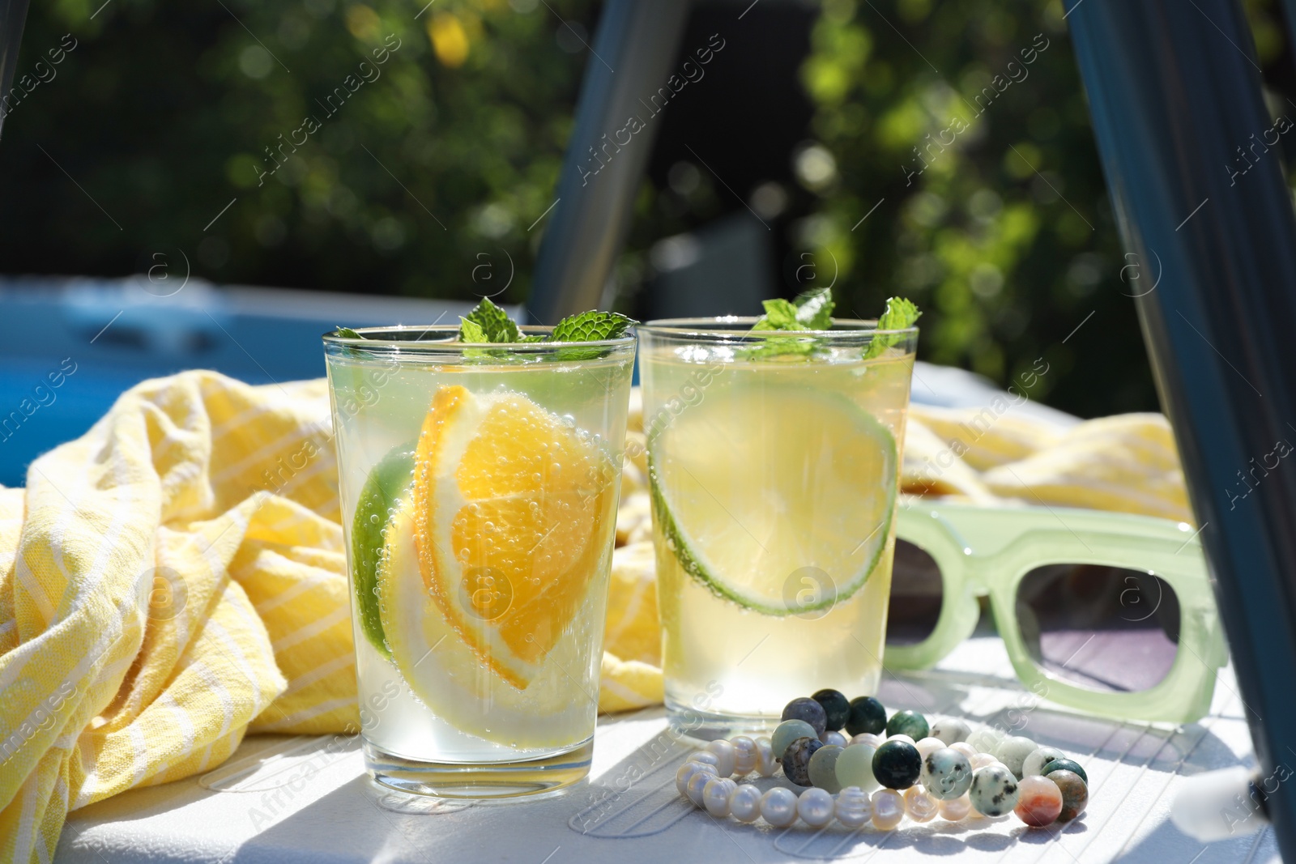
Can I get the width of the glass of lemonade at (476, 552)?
2.6 in.
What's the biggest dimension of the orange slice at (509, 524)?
2.9 in.
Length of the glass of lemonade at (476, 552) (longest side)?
4.4 in.
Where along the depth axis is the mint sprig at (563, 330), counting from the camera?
19.3 in.
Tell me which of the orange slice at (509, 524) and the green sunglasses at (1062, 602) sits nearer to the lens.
The orange slice.
